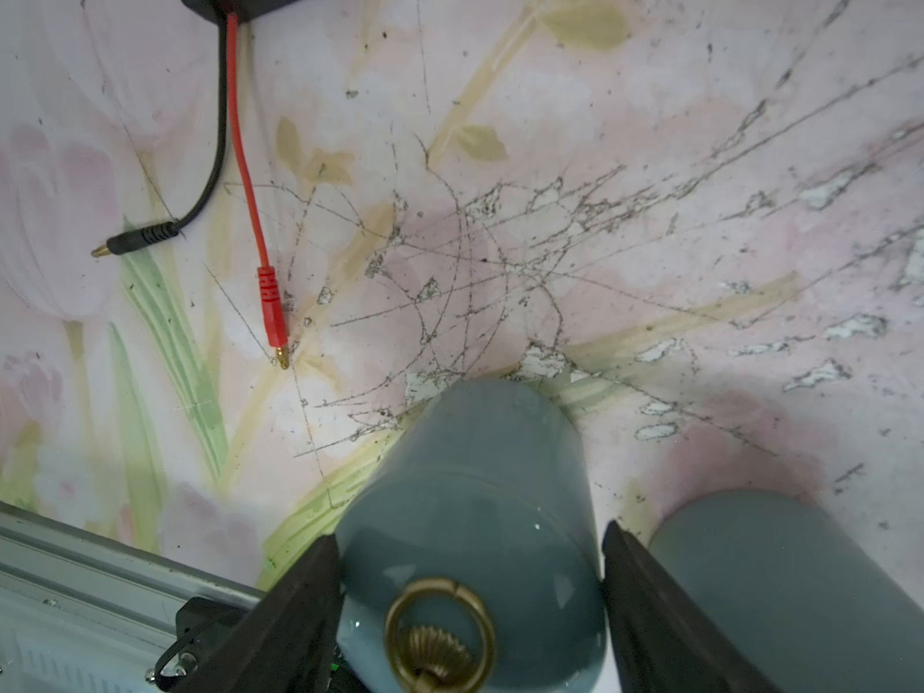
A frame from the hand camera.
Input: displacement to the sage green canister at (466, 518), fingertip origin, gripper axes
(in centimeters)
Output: 0.2 centimetres to the left / 1.4 centimetres up / 0.1 centimetres back.
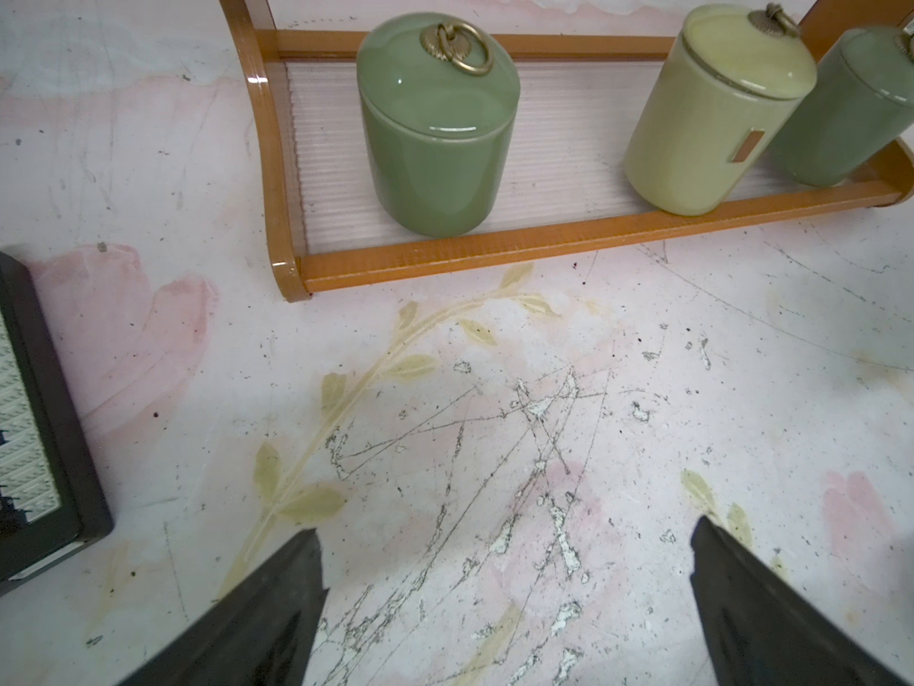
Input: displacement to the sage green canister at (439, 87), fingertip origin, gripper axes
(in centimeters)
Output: 3.0 centimetres to the left / 10.1 centimetres up / 12.6 centimetres forward.
